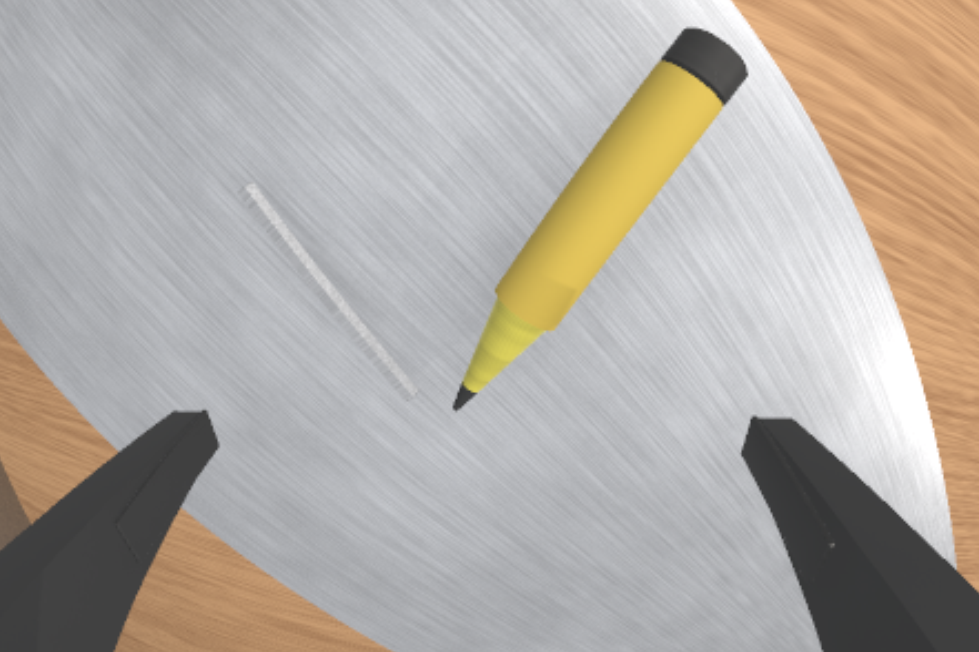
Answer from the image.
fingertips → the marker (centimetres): 5.0
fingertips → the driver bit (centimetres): 5.0
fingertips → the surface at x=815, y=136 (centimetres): 9.9
